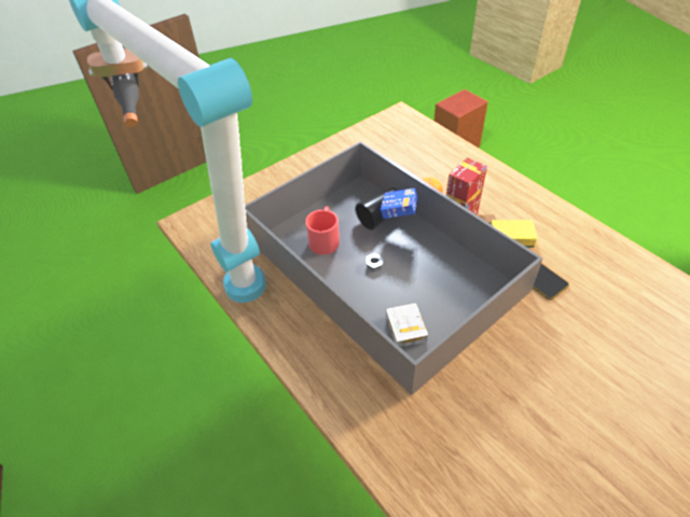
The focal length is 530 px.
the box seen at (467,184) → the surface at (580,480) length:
2.2 feet
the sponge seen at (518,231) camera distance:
4.4 feet
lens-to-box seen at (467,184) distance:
4.2 feet
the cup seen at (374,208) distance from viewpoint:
4.4 feet
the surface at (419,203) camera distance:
4.6 feet
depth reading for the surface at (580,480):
3.1 feet
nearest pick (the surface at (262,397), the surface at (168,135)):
the surface at (262,397)
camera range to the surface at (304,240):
4.5 feet
